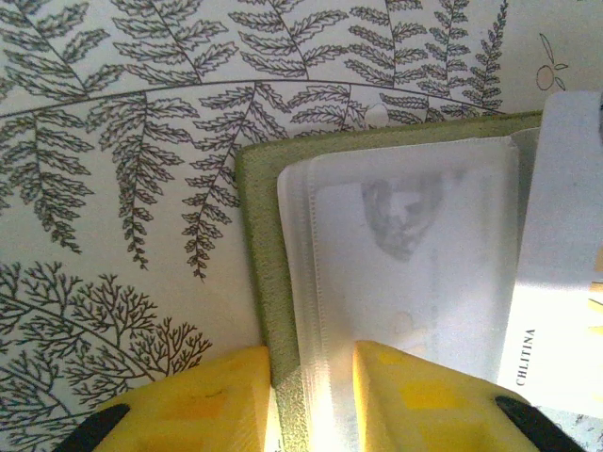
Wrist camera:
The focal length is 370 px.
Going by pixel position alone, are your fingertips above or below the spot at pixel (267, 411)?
In the photo, the fingertips are above the spot at pixel (267, 411).
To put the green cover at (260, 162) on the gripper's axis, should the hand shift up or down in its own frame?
It's up in the gripper's frame.
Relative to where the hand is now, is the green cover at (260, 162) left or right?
Left, that's it.
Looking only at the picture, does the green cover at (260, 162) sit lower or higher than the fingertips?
In the picture, the green cover at (260, 162) appears higher than the fingertips.
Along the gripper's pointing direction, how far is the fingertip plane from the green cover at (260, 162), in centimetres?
1.2 centimetres or so.
